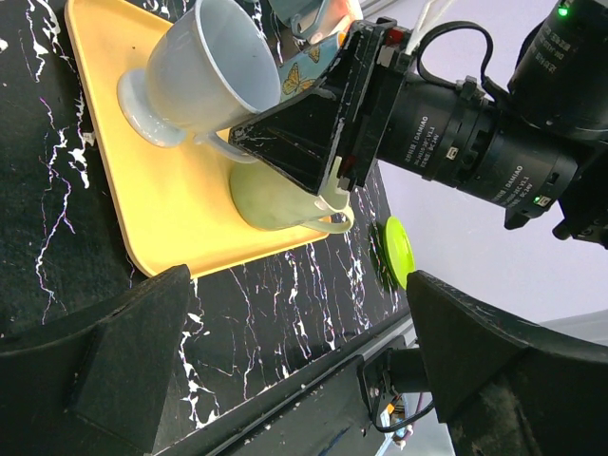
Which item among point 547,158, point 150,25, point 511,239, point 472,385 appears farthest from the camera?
point 511,239

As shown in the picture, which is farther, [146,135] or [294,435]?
[294,435]

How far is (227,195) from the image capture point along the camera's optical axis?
13.74 inches

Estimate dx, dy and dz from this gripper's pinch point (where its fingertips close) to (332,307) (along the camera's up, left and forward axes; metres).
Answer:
(-0.078, -0.036, 0.328)

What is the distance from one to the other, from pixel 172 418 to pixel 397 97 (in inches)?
9.84

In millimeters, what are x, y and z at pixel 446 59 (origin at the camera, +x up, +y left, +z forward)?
(382, -312, 814)

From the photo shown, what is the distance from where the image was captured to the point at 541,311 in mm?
727

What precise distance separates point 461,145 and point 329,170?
3.06 inches

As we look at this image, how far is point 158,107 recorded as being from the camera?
25.9 centimetres

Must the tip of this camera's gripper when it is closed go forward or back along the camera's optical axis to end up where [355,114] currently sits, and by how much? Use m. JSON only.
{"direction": "forward", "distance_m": 0.053}

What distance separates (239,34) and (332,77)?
0.11 m

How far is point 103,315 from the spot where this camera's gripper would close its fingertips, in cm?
7.6

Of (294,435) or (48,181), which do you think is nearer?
(48,181)

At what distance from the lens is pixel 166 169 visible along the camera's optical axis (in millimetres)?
293

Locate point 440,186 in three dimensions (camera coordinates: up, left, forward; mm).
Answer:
(99, -299, 818)

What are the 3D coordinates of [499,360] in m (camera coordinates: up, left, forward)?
(-0.029, -0.044, 0.083)

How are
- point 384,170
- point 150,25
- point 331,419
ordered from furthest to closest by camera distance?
point 384,170 > point 331,419 > point 150,25

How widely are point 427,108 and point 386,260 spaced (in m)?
0.52

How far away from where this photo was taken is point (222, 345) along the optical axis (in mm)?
301

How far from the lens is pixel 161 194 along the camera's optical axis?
283 millimetres

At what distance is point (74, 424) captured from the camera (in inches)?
2.88

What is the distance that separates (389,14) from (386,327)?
0.73 metres

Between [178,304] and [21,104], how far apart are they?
177 millimetres

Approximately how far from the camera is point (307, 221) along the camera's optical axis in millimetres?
344

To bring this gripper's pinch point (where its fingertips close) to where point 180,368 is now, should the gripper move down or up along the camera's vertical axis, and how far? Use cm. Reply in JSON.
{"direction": "down", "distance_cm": 7.8}

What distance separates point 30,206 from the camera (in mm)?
206

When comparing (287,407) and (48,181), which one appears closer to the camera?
(48,181)
